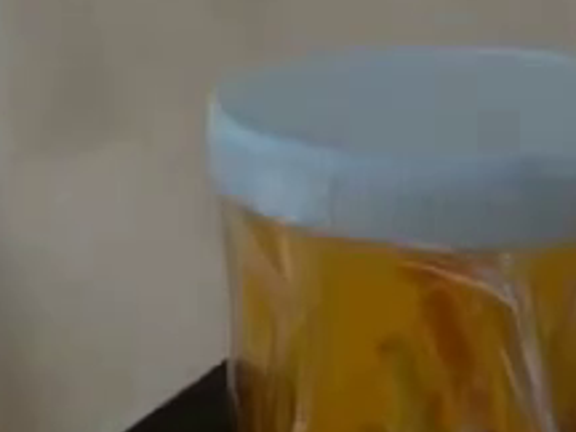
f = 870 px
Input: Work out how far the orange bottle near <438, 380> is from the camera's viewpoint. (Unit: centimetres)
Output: 7.3 centimetres.
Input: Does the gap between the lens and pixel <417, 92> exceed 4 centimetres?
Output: Yes.
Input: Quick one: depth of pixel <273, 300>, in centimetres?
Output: 7.8 centimetres.
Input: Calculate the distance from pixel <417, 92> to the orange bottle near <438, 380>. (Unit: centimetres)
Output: 2.9 centimetres.
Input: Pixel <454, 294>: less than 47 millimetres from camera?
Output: No.
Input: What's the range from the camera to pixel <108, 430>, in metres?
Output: 0.285 metres.
